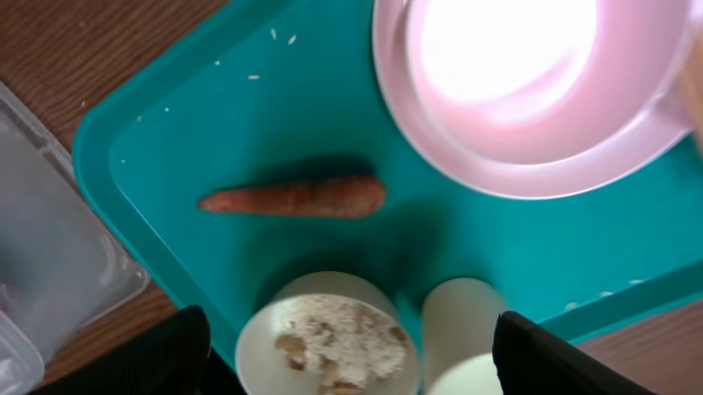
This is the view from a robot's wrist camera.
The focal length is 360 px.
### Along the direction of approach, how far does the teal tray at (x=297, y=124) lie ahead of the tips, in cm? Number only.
15.1

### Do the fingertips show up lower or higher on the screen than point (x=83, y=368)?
higher

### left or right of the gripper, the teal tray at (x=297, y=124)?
left

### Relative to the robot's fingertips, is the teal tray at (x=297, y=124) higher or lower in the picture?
higher

